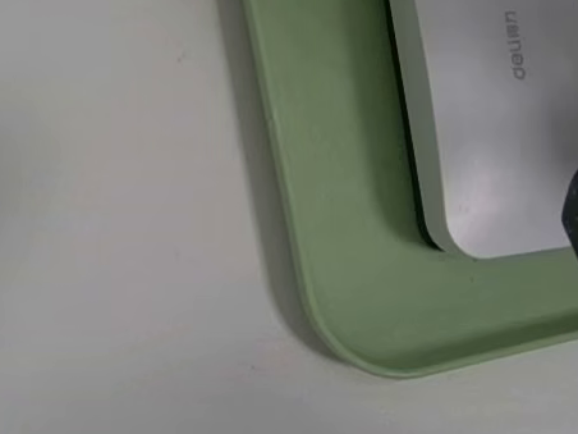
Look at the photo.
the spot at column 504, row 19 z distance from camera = 272mm
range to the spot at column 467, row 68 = 266mm
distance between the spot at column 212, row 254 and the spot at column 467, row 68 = 99mm
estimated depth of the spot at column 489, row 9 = 271mm
